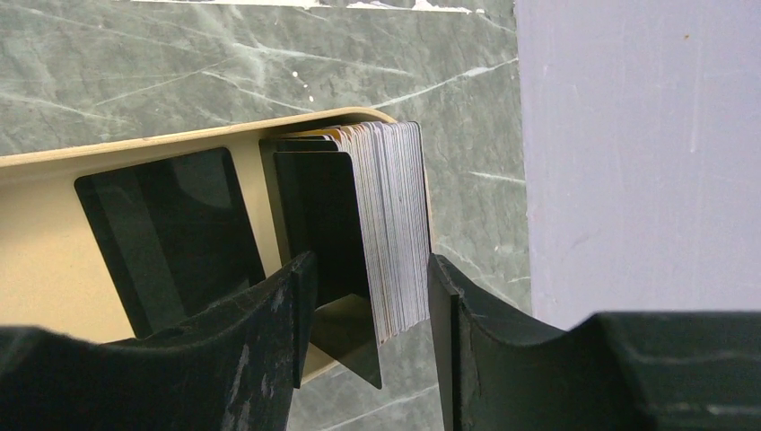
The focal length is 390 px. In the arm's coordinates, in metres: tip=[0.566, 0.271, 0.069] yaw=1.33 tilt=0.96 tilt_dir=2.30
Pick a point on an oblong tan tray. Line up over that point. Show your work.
Oblong tan tray: pixel (59, 296)
Where the gripper would land: (372, 262)
Offset right in the image ≈ -0.095 m
Offset up in the image ≈ -0.008 m
Image right, in the arm's axes = (cos(yaw), sin(yaw)) = (cos(1.33), sin(1.33)) = (0.238, 0.971)
Image up, in the arm's axes = (-sin(yaw), cos(yaw)) = (-0.971, 0.238)
Move = offset right * image right + offset up * image up = -0.095 * (0.238, 0.971) + (-0.008) * (-0.971, 0.238) = (-0.015, -0.094) m
New position = tip + move = (0.566, 0.271) + (-0.015, -0.094) = (0.551, 0.177) m
Distance to move = sqrt((-0.015)^2 + (-0.094)^2) = 0.095 m
Lined up before the move (within 0.02 m)? 0.095 >= 0.02, so no
